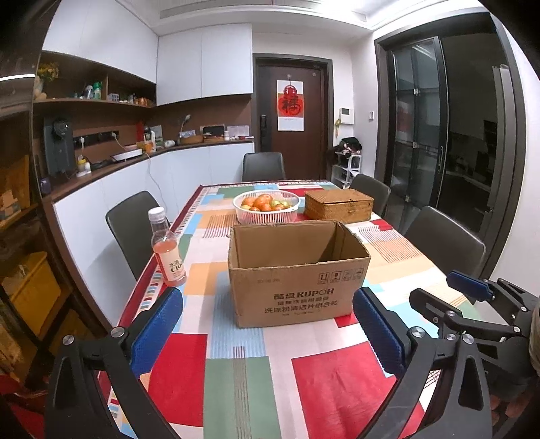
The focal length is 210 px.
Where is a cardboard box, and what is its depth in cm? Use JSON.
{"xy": [302, 272], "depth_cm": 30.3}
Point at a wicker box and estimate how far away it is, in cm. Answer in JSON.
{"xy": [347, 206], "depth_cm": 72.4}
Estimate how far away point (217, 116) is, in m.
2.04
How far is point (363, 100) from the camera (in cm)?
185.5
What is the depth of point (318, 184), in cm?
127.9
